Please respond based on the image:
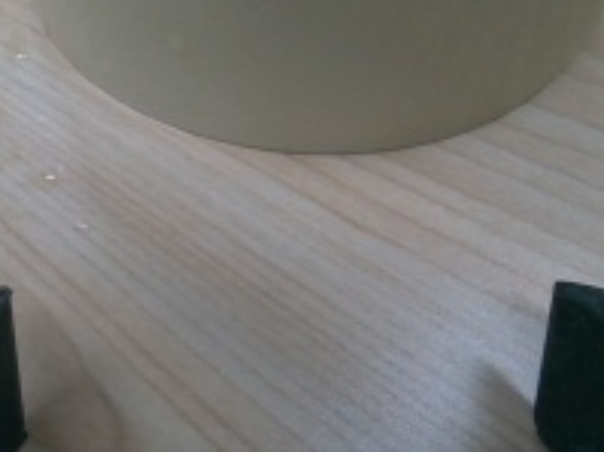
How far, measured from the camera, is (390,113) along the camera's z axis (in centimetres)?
12.2

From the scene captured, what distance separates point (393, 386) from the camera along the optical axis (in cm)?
10.5

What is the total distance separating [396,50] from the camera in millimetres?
110

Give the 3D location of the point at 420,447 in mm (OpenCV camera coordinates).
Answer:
(18, 34, 100)

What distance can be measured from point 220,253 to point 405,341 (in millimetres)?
35

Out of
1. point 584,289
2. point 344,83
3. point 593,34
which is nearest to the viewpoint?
point 584,289

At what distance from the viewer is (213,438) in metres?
0.097

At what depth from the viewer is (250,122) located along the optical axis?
12.2 cm

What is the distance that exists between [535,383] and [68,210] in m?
0.084

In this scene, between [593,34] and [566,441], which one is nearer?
[566,441]

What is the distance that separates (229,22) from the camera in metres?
0.104

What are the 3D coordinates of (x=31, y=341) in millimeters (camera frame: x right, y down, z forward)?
(-44, 19, 102)

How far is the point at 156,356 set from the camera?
4.05 inches

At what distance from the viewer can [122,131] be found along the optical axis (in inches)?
4.99

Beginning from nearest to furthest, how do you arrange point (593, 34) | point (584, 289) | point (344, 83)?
point (584, 289) < point (344, 83) < point (593, 34)

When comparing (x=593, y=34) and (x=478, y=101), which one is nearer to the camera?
(x=478, y=101)

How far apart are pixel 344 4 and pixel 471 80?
32 mm

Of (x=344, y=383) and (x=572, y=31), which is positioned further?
(x=572, y=31)

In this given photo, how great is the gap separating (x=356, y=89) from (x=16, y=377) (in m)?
0.071

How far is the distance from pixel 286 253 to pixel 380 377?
27 mm

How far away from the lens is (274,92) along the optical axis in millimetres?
115

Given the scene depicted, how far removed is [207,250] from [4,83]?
5.8cm

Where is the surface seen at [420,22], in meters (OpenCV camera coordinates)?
(0.018, -0.031, 0.106)
